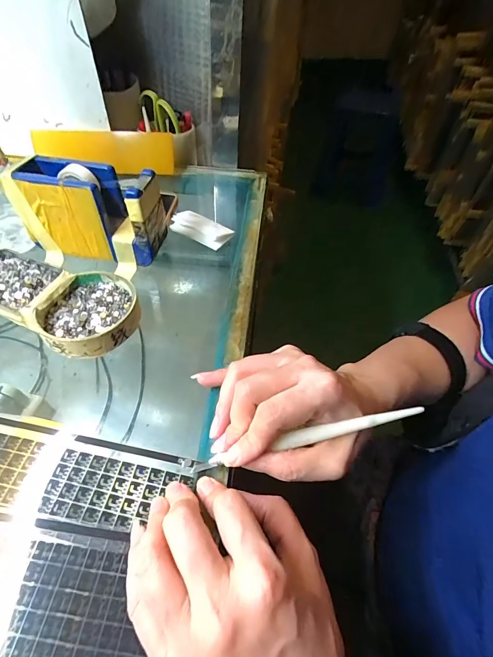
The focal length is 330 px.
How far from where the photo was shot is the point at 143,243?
31.2 cm

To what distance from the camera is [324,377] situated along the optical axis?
8.02 inches

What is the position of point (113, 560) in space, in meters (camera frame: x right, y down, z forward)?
(-0.074, 0.129, 0.179)

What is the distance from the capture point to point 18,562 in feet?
0.572

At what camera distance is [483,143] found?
119.4cm

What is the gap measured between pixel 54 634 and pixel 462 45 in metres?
2.104

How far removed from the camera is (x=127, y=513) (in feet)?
0.639

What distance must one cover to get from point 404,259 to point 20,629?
5.392ft

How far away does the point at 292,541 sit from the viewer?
0.187m

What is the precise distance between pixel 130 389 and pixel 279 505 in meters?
0.308

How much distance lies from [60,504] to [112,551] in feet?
0.142

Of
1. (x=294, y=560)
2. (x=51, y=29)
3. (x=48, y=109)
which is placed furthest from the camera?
(x=48, y=109)

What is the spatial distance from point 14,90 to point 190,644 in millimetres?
590

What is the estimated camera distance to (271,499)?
8.18 inches

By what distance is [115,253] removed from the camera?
12.97 inches

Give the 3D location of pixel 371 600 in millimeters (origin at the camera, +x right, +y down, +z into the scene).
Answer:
(118, 261, 317)

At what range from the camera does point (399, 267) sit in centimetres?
152.3

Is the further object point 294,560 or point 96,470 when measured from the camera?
point 96,470

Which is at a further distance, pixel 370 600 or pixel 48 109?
pixel 48 109

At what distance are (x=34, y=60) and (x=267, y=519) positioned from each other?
1.769 feet

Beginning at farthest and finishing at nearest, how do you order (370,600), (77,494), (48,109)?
(48,109) → (370,600) → (77,494)

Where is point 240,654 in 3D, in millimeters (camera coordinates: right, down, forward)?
(-3, 134, 133)

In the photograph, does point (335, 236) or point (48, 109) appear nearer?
point (48, 109)
